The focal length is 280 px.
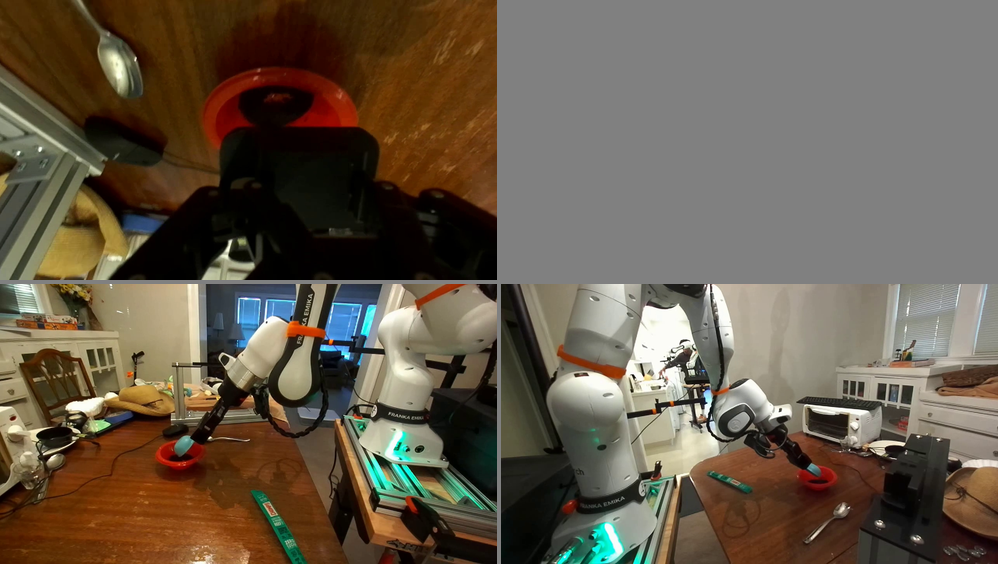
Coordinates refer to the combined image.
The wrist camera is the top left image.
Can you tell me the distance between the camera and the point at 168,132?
387mm

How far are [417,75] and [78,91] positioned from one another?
1.211ft

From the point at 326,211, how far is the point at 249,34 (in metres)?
0.171

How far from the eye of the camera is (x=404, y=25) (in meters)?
0.234

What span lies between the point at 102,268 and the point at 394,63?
2.722 feet

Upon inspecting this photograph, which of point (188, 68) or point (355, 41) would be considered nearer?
point (355, 41)

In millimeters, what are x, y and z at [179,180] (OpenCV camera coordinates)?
(-124, 69, 498)

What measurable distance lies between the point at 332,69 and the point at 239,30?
0.316 feet

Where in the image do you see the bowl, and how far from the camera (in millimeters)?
(210, 116), 278 millimeters

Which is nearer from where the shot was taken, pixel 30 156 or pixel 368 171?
pixel 368 171

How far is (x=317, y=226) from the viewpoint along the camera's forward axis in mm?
160

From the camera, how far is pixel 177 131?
1.248 feet

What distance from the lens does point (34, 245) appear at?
1.036 feet

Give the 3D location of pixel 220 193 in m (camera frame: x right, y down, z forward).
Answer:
(-0.013, 0.022, 0.117)

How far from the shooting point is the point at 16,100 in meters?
0.318

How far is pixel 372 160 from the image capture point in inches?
5.88

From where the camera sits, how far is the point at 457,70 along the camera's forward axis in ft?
0.865

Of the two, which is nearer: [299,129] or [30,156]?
[299,129]
